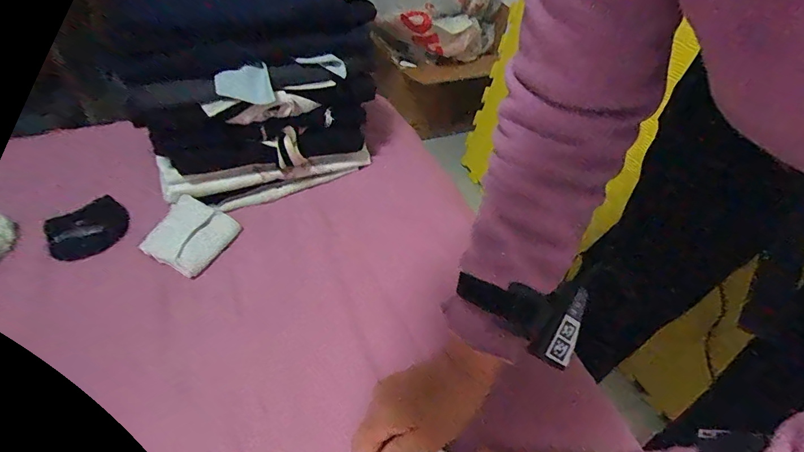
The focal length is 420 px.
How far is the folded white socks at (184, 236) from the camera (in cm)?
50.0
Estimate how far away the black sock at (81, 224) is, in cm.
50.0
